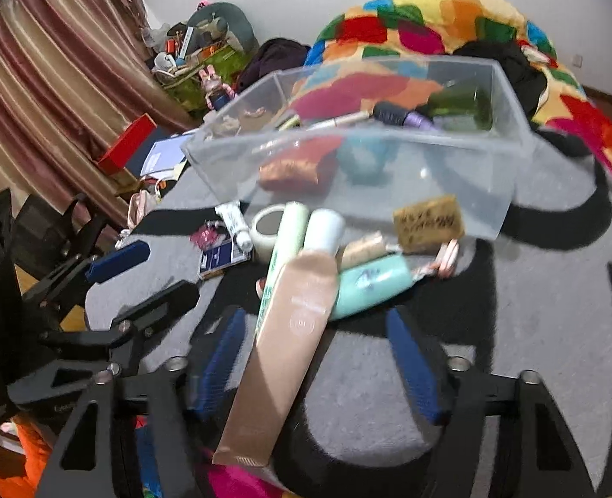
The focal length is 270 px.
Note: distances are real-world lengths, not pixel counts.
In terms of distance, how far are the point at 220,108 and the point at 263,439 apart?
1201 mm

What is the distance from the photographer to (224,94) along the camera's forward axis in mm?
995

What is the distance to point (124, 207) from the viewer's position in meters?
1.46

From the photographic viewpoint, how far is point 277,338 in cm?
12.5

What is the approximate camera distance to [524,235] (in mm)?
134

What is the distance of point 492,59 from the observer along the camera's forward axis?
0.39 meters

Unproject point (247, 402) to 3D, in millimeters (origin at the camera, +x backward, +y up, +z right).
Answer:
(-108, -72, -28)

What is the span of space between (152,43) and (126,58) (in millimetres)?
283

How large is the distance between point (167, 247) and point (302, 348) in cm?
19.3

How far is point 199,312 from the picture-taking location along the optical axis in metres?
0.18

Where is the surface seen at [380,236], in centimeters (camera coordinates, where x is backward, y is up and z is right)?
(-14.5, 0.7, 4.1)

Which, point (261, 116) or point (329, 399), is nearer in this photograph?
point (329, 399)

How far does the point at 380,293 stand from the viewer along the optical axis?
131 mm

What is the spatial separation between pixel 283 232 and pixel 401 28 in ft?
2.55

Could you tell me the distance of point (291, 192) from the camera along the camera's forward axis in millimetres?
202

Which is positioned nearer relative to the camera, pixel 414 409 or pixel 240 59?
pixel 414 409

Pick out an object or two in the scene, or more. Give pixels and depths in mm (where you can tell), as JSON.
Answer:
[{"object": "green bottle", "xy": [462, 107], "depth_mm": 171}, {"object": "mint tube", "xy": [371, 284], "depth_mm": 134}, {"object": "curtain", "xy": [51, 87]}, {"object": "red box", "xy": [125, 142], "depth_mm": 856}, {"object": "clear plastic bin", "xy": [471, 173]}, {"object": "beige tube", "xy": [289, 346], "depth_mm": 124}]

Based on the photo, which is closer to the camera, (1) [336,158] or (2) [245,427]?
(2) [245,427]
